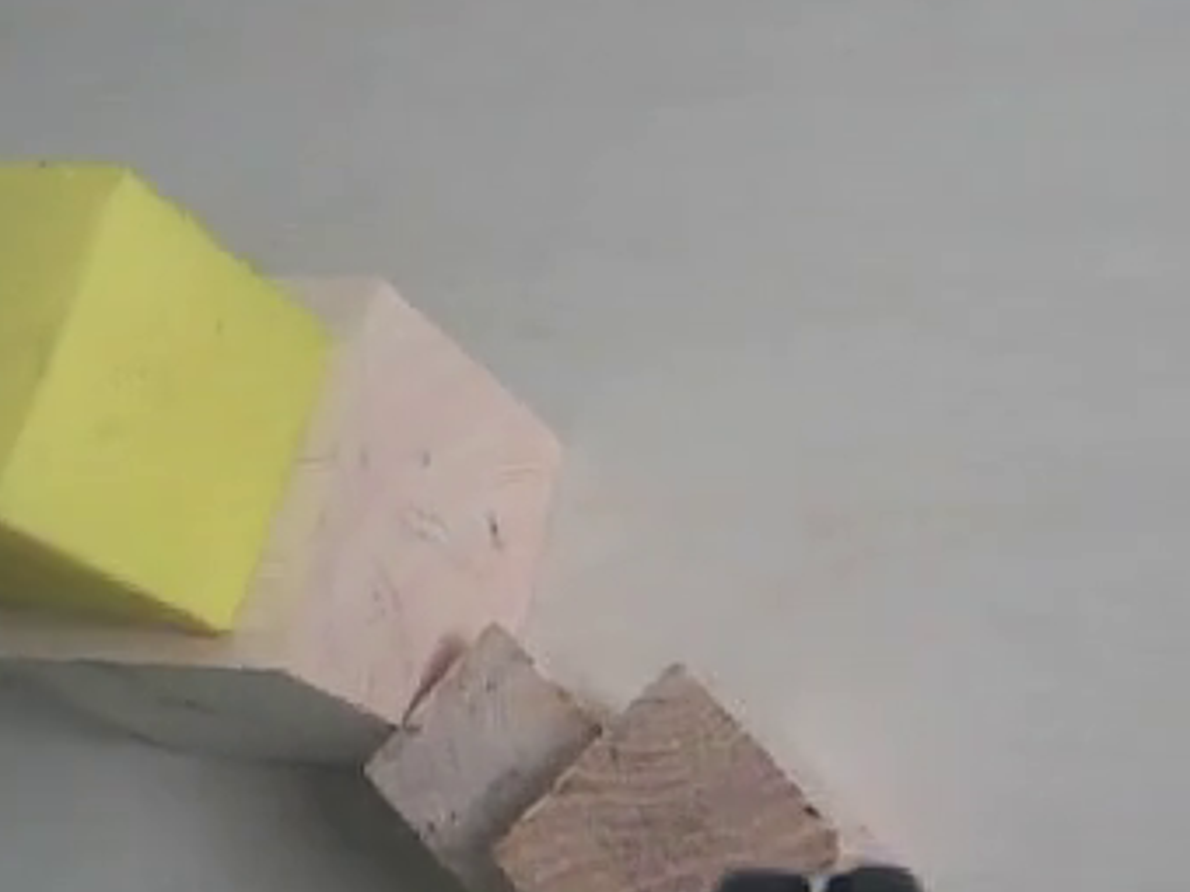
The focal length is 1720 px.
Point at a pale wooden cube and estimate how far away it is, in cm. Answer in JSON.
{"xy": [488, 743], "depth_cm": 32.6}
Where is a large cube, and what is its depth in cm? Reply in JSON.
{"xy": [26, 386], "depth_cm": 26.5}
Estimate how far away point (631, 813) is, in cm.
29.9
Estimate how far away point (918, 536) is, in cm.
35.8
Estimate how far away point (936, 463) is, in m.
0.363
